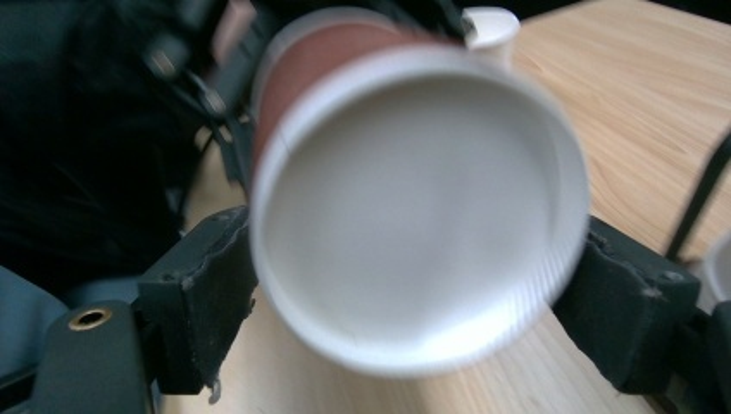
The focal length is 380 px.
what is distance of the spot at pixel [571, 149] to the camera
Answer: That's 7.2 centimetres.
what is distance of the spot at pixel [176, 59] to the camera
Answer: That's 14.0 centimetres.
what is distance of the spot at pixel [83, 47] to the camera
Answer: That's 28.5 centimetres.
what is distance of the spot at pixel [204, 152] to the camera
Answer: That's 41.2 centimetres.
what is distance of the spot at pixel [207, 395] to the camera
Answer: That's 23.1 centimetres.
